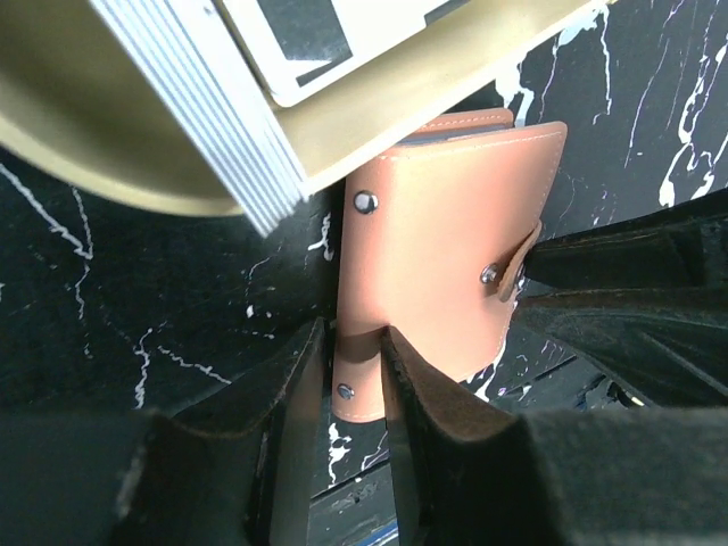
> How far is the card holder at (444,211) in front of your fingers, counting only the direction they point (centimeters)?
approximately 1.7 centimeters
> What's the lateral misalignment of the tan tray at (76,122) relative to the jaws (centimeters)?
left: 3.6 centimeters
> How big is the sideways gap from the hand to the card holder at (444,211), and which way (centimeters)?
right: 2.7 centimeters
